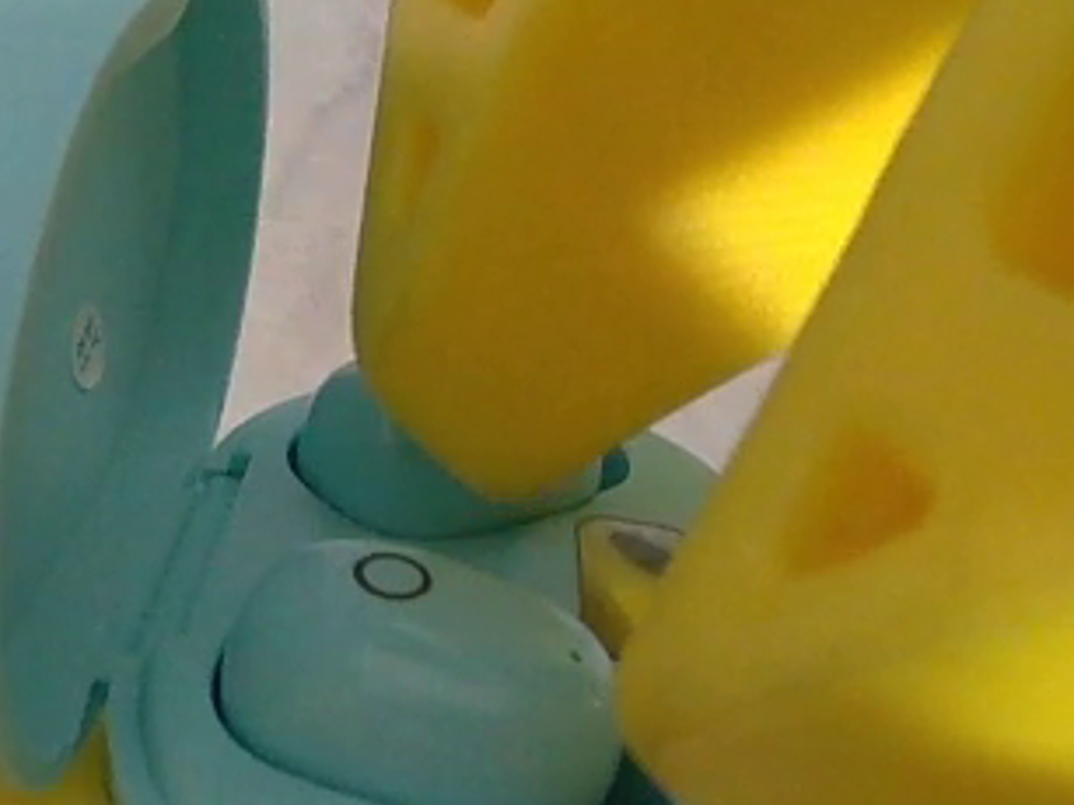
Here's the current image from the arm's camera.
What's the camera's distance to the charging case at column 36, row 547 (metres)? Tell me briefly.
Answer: The distance from the camera to the charging case at column 36, row 547 is 0.073 metres.
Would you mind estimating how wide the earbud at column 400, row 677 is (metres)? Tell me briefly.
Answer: The real width of the earbud at column 400, row 677 is roughly 0.013 metres.
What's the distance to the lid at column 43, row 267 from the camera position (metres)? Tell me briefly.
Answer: The camera is separated from the lid at column 43, row 267 by 0.054 metres.
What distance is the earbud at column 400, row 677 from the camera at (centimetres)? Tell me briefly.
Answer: The estimated depth of the earbud at column 400, row 677 from the camera is 6.6 centimetres.
